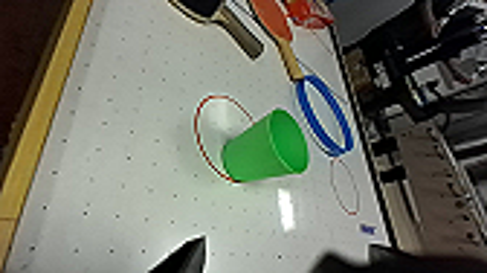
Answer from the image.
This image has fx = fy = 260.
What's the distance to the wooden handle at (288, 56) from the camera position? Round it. 56 cm
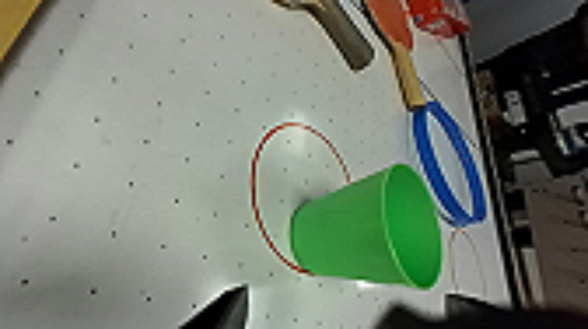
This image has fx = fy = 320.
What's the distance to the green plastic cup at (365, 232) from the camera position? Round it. 18 cm
